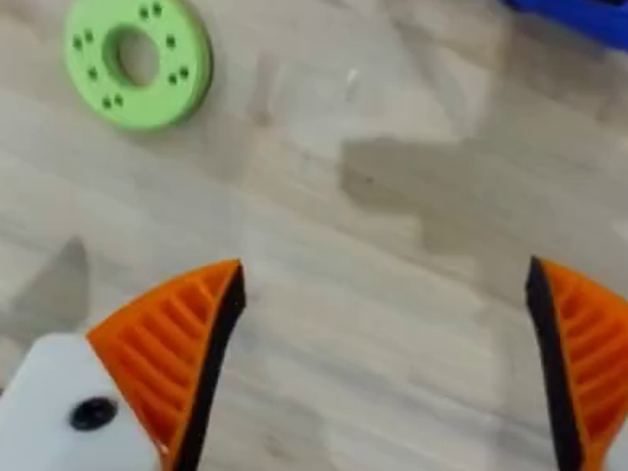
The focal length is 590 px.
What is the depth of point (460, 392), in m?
0.446
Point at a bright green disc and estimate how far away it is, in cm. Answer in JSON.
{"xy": [120, 7], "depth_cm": 35.7}
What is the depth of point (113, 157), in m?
0.411
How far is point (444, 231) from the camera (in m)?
0.405
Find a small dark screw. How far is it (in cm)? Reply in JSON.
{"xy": [105, 410], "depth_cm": 14.2}
